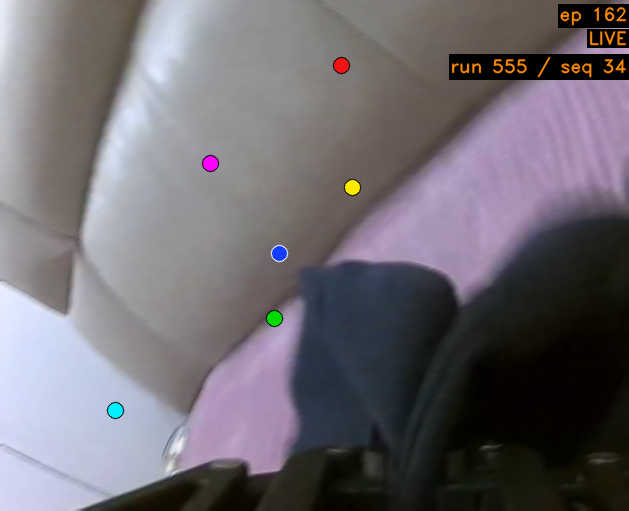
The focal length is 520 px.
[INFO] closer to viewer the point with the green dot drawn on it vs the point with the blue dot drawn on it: The point with the blue dot drawn on it.
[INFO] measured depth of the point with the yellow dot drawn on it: 47 cm.
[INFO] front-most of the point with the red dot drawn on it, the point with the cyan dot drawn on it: The point with the red dot drawn on it.
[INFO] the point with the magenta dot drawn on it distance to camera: 52 cm.
